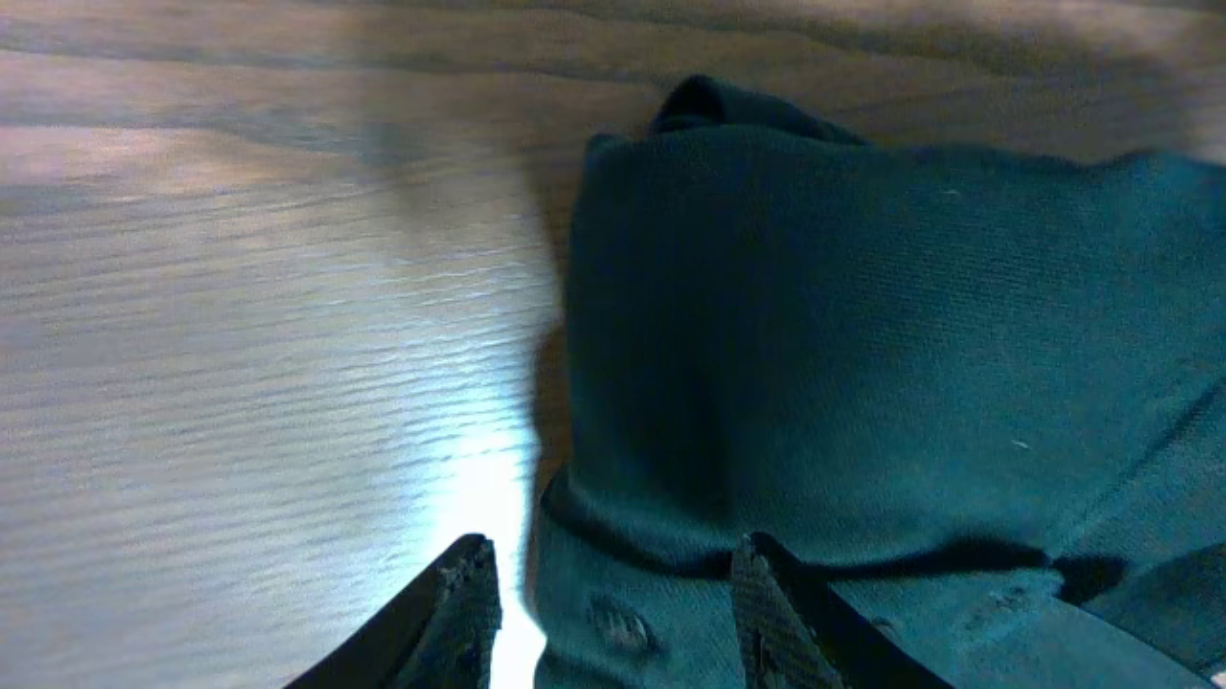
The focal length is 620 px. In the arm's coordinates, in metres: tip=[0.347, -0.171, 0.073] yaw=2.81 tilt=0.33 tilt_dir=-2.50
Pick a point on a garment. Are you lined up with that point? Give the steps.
Garment: pixel (895, 333)
Going straight down, the gripper lands at: (572, 452)
Gap right in the picture ≈ 0.062 m
Gap up in the picture ≈ 0.031 m
Picture right, in the arm's axes = (cos(yaw), sin(yaw)) = (cos(2.81), sin(2.81)) = (-0.946, 0.326)
Picture up, in the arm's axes = (-sin(yaw), cos(yaw)) = (-0.326, -0.946)
Move = gap right × picture right + gap up × picture up = 0.062 × (-0.946, 0.326) + 0.031 × (-0.326, -0.946) = (-0.069, -0.009) m
Target = tip + move = (0.347, -0.171) + (-0.069, -0.009) = (0.278, -0.180) m
Distance to move = √((-0.069)² + (-0.009)²) = 0.070 m
Lined up (within 0.02 m)? 0.070 ≥ 0.02, so no
